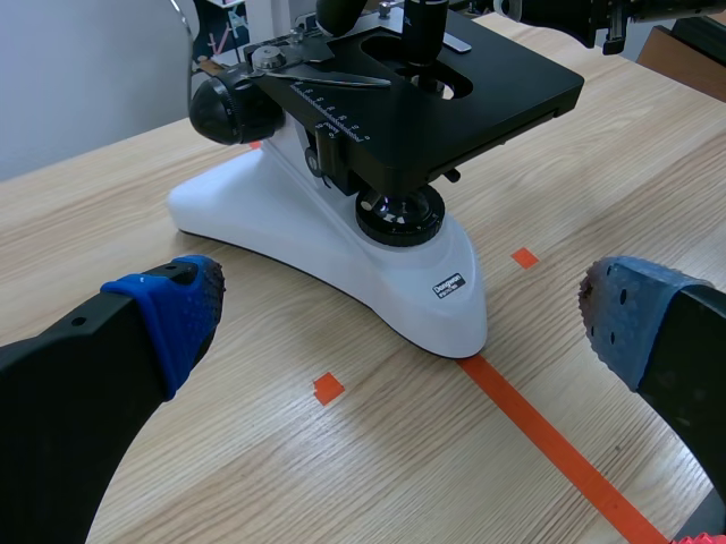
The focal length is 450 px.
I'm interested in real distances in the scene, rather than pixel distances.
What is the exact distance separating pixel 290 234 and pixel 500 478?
23.0 cm

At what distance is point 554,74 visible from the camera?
27.3 centimetres

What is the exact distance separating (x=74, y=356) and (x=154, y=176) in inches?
17.79

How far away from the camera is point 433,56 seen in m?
0.29

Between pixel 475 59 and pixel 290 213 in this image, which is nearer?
pixel 475 59

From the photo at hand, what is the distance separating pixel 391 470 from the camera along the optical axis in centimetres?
28.8

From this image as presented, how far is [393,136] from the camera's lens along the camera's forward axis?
0.779 feet

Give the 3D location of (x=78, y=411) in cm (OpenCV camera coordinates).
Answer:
(-4.6, 2.1, 7.1)

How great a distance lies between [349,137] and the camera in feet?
0.78

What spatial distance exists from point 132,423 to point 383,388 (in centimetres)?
25.0

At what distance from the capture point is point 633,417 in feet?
1.03

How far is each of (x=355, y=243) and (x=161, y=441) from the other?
0.619 ft

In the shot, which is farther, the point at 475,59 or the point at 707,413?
the point at 475,59

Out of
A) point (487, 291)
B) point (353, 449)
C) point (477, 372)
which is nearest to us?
point (353, 449)

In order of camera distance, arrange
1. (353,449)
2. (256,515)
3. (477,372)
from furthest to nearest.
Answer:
(477,372), (353,449), (256,515)

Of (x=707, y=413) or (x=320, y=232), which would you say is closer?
(x=707, y=413)

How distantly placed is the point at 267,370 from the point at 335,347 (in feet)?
0.17

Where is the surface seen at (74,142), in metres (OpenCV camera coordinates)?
(-0.760, -0.359, 1.146)

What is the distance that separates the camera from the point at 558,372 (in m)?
0.33

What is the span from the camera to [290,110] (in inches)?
10.88

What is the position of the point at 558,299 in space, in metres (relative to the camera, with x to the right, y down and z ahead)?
(0.162, 0.017, 0.376)

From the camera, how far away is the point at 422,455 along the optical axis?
294 mm

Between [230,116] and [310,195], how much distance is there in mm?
82
